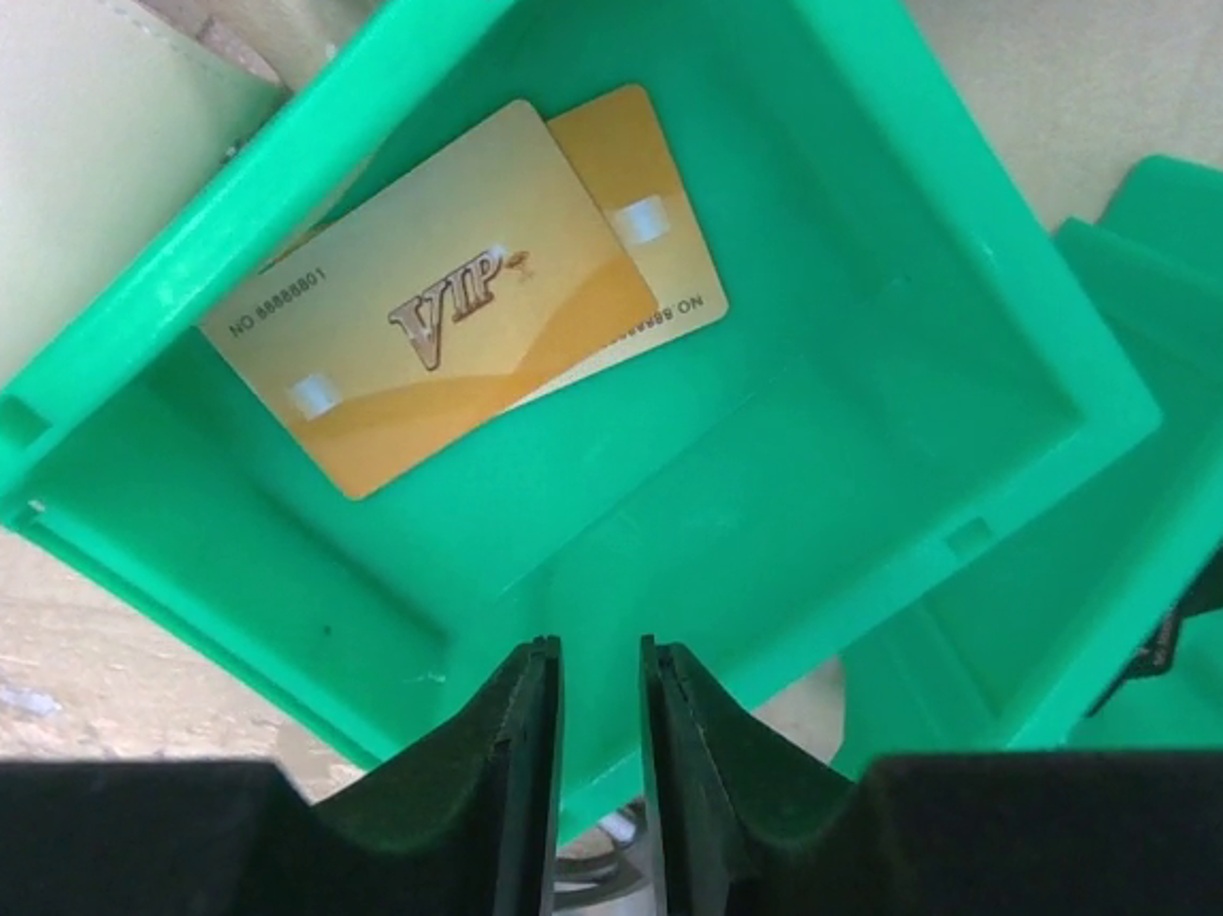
how long the gold card at pixel <431, 305> is (m)?

0.085

For my lab report, what is the width of the gold card at pixel <431, 305> (m)?

0.053

